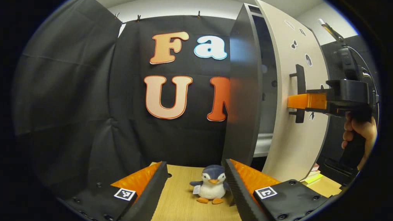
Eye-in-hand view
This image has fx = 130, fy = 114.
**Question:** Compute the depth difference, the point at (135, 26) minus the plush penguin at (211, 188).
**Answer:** 0.307m.

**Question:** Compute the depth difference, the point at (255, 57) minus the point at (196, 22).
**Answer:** -0.437m.

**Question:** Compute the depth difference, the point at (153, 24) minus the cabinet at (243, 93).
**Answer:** 0.305m.

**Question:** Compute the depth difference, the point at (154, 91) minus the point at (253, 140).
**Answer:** 0.416m.

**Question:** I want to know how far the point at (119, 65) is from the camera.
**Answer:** 0.703m.

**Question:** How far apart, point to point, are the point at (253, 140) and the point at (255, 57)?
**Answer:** 0.278m.

